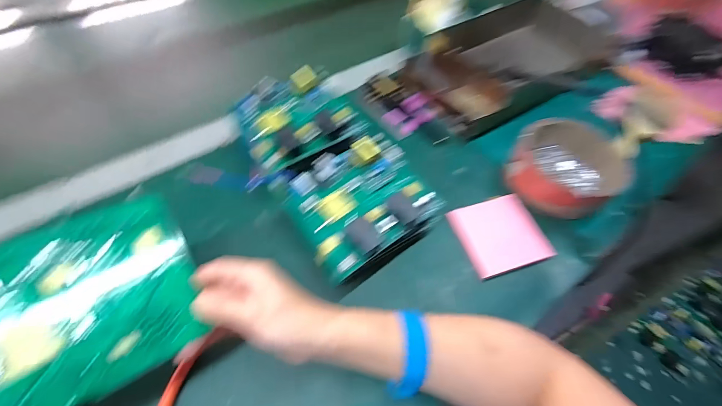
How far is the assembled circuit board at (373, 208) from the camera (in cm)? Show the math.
Endpoints: (320, 265), (434, 191)
True size ≈ 13.7 cm
Size in the image = √((434 − 320)² + (265 − 191)²) = 136 px
Focal length ≈ 320 px
Depth = focal length × true size ÷ size in the image = 320 × 13.7 ÷ 136 = 32.2 cm
